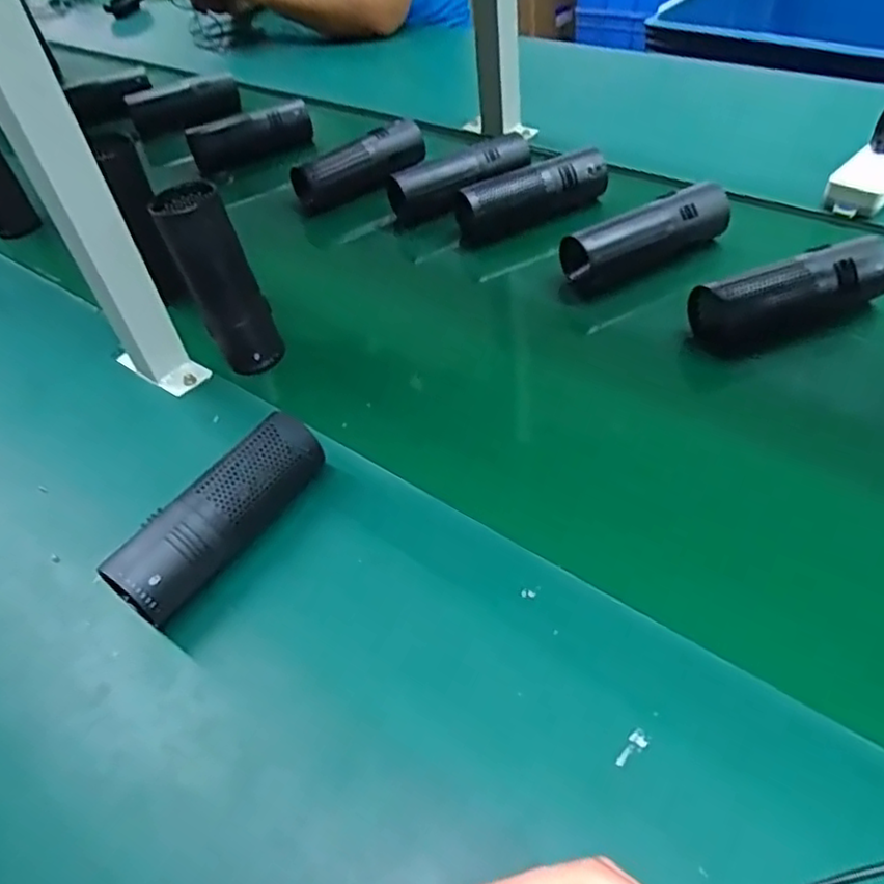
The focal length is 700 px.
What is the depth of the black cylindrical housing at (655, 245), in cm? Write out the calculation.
Endpoints: (563, 273), (730, 205)
Real span ≈ 17.8 cm
Span in pixels = √((730 − 563)² + (273 − 205)²) = 180 px
Depth = focal length × real span ÷ span in pixels = 700 × 17.8 ÷ 180 = 69.2 cm
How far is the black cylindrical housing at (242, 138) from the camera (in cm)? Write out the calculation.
Endpoints: (191, 153), (310, 117)
Real span ≈ 17.2 cm
Span in pixels = √((310 − 191)² + (153 − 117)²) = 124 px
Depth = focal length × real span ÷ span in pixels = 700 × 17.2 ÷ 124 = 97.1 cm
